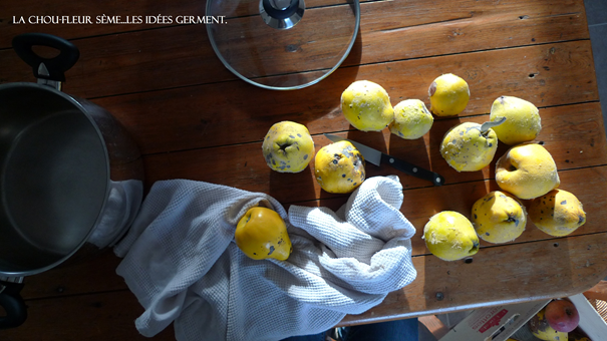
In the depth comparison of the pot handle at 48,63 and the black knife handle at 412,169, the closer one is the pot handle.
Straight-line distance, the pot handle at 48,63 to the black knife handle at 412,169: 53.2 cm.
The physical width of the yellow quince fruit at 263,235 comes out to 7.2 cm.
The real-world width of the black knife handle at 412,169 is close to 1.7 cm.
If the knife at 391,161 and the pot handle at 48,63 were placed side by side, the bigger would be the knife.
